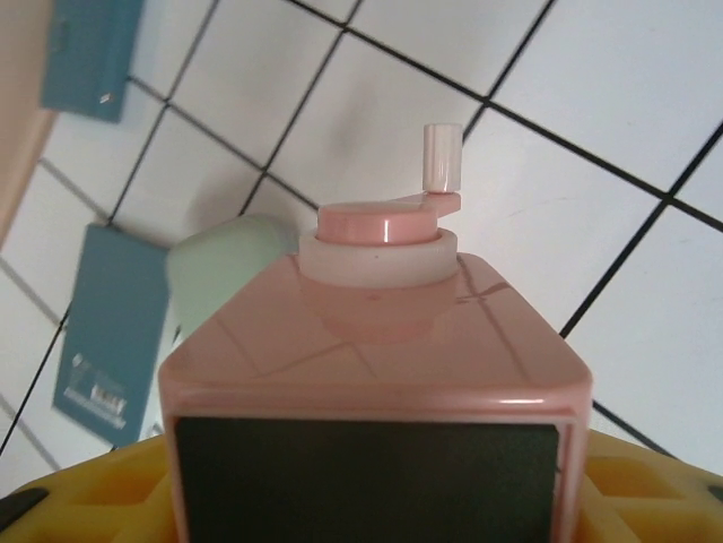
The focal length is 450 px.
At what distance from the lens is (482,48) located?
23.8 centimetres

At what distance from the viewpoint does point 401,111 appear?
0.837 feet

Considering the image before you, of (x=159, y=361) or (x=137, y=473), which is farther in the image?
(x=159, y=361)

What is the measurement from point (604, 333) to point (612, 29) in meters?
0.148

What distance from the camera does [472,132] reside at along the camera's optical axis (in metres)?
0.241

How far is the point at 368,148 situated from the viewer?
0.263 meters

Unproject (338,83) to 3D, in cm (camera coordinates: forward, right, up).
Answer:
(26.9, -1.4, 11.7)

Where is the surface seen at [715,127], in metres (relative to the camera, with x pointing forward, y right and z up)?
(0.201, 0.162, 0.068)

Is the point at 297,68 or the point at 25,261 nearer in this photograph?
the point at 297,68

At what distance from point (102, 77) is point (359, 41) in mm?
196

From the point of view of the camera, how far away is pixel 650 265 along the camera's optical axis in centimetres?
21.1

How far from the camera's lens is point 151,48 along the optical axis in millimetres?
324

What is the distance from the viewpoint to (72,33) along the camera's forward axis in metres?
0.329

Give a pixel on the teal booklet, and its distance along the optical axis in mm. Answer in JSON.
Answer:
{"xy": [107, 339], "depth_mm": 321}

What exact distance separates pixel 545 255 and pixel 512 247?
0.055 feet

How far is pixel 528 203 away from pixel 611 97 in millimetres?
63

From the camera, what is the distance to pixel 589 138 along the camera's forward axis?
0.220m

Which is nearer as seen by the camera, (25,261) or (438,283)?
(438,283)
